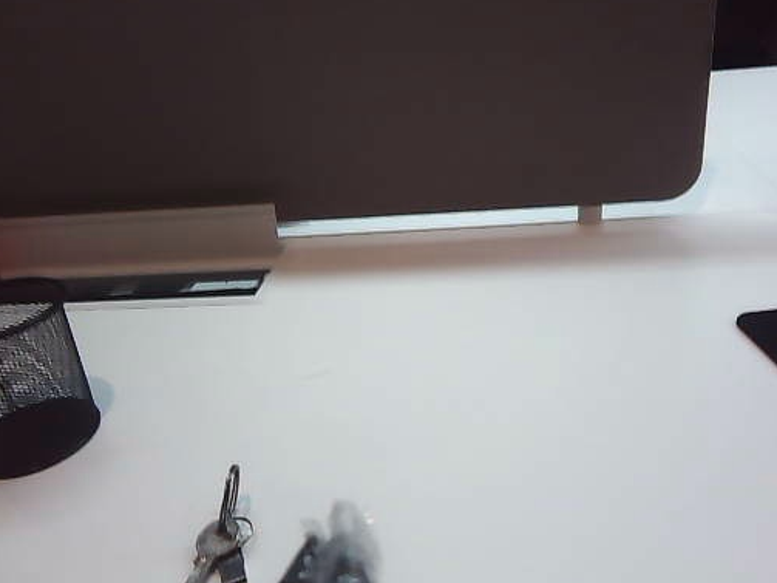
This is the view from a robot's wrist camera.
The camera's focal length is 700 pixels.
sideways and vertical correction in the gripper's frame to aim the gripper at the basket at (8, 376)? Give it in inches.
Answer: You'd move 9.1 inches left and 7.7 inches down.
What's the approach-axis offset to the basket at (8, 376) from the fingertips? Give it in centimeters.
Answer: It's 26.4 centimeters.
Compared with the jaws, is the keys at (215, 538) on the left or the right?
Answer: Should be left.
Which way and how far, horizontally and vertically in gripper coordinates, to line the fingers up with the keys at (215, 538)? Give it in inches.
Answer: It's 3.5 inches left and 9.1 inches down in the gripper's frame.
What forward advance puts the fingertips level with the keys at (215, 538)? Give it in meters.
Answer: That'd be 0.179 meters.
